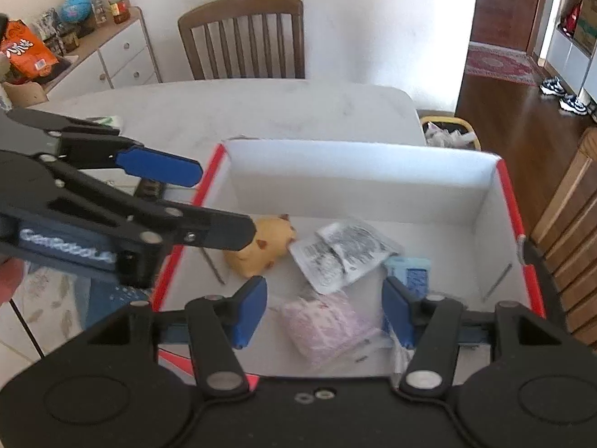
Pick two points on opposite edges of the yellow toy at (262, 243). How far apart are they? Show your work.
Actual size ~ 7.4 cm
Edge pixels: (235, 271), (288, 219)
Size in the image = sqrt((288 - 235)**2 + (271 - 219)**2) = 74 px
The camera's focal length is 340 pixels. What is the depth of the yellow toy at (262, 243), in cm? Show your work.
Depth = focal length * actual size / size in the image = 340 * 7.4 / 74 = 34.0 cm
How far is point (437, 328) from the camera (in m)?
0.077
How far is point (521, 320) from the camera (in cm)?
7.7
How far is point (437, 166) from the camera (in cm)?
31.2
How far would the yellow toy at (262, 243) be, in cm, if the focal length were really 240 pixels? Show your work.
Depth = focal length * actual size / size in the image = 240 * 7.4 / 74 = 24.0 cm
